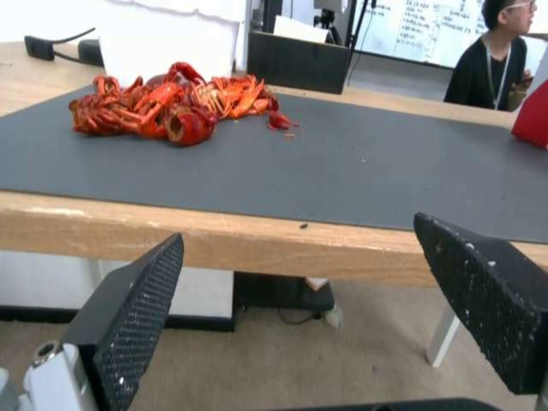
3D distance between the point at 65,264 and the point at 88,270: 8 cm.
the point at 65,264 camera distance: 97 cm.
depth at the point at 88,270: 98 cm.
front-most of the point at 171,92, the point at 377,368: The point at 171,92.
